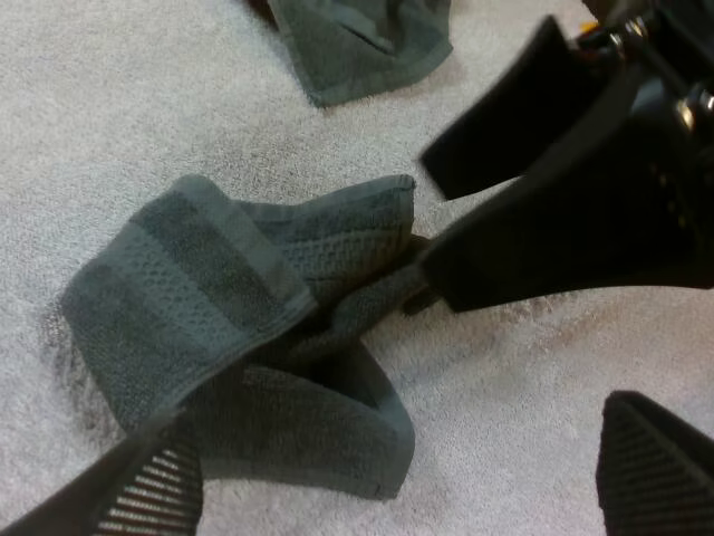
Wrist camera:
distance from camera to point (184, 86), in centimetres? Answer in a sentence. From the viewpoint of this photo, point (184, 86) is 45.6 cm away.
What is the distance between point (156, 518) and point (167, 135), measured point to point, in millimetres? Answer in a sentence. The estimated distance from point (167, 135) to point (156, 518) is 382 mm.
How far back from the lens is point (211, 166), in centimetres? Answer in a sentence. Point (211, 166) sits 43.4 cm from the camera.
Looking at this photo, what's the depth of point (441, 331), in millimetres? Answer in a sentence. Point (441, 331) has a depth from the camera of 443 mm.
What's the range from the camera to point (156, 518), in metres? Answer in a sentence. Relative to the camera, point (156, 518) sits at a depth of 0.085 m.
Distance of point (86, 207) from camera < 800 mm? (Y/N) Y
